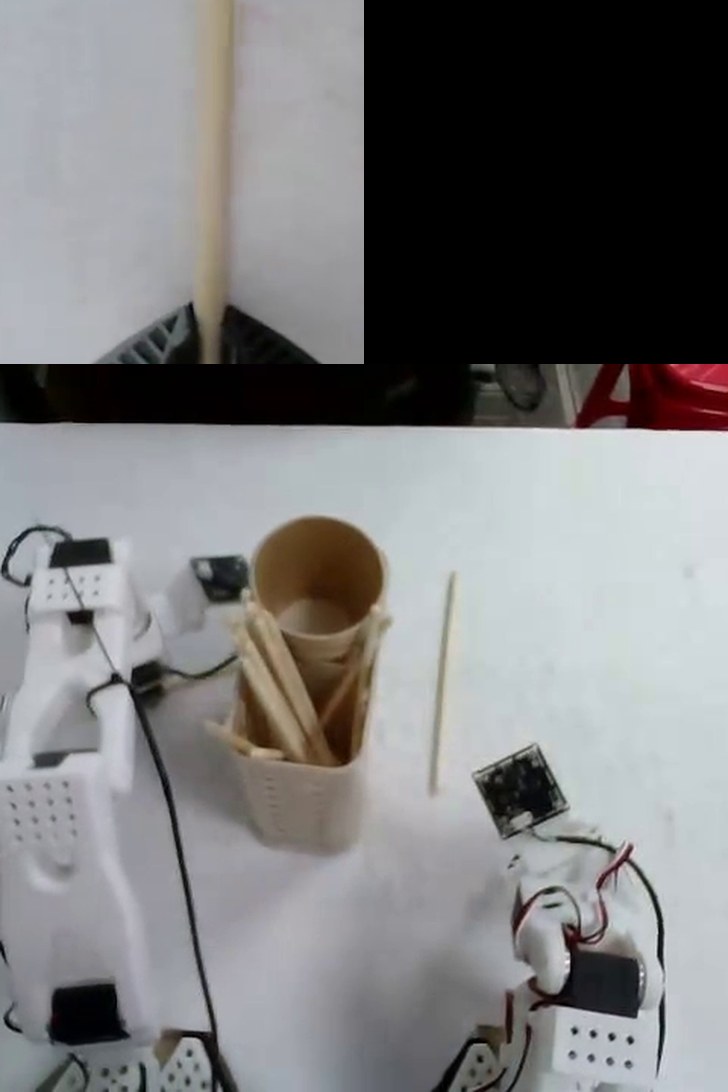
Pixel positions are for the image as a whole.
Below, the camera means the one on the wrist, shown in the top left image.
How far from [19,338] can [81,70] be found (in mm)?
68

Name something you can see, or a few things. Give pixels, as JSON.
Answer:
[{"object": "chopstick", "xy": [213, 138]}]

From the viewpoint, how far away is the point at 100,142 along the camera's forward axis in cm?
13.0

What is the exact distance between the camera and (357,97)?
127 millimetres

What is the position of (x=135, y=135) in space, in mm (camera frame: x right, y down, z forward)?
(-10, -10, 132)

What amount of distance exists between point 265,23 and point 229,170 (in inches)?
1.24

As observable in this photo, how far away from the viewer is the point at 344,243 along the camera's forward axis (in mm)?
138

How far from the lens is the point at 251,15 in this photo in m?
0.12

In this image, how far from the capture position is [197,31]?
124 millimetres

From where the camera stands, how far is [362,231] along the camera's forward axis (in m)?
0.14

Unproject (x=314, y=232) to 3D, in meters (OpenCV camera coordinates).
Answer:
(0.030, 0.011, 0.137)

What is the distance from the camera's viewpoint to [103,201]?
0.452ft

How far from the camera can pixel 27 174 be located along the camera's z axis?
5.30 inches

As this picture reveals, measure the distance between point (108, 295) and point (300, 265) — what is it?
0.152 feet

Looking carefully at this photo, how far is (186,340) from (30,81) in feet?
0.20
